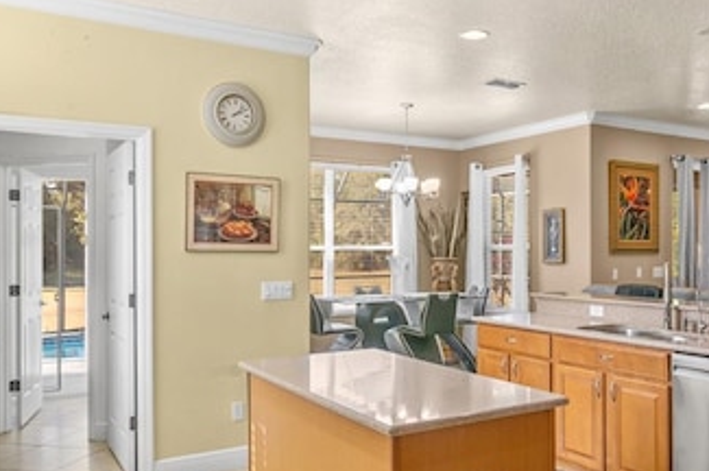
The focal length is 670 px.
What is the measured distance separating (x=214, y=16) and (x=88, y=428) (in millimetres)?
3170

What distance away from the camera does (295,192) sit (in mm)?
4279

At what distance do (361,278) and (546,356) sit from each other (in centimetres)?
392

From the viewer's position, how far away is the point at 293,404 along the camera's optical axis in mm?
2368

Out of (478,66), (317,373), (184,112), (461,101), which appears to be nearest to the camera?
(317,373)

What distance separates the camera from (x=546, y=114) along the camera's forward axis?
6.40 m

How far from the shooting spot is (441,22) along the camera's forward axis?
12.7 feet

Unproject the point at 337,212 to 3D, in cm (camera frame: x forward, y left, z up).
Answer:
(771, 18, 26)

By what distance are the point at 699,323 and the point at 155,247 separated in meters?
3.23

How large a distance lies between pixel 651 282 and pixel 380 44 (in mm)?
4210

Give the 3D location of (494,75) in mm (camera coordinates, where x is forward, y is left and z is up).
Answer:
(5045, -1074, 1217)

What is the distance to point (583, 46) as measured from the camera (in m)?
4.25

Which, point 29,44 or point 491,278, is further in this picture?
point 491,278

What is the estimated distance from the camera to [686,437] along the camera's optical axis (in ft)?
10.3

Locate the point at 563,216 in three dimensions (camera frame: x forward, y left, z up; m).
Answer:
(6.60, -2.13, 0.18)

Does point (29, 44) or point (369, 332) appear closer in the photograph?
point (29, 44)

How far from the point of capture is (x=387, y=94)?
5740mm

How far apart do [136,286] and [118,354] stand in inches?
25.9

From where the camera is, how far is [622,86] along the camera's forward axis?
5.24 metres

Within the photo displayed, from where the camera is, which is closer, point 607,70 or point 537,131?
point 607,70

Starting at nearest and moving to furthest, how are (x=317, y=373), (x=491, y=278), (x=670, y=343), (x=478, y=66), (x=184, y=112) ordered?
1. (x=317, y=373)
2. (x=670, y=343)
3. (x=184, y=112)
4. (x=478, y=66)
5. (x=491, y=278)

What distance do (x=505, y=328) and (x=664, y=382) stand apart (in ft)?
4.30

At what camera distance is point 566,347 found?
3.91 meters
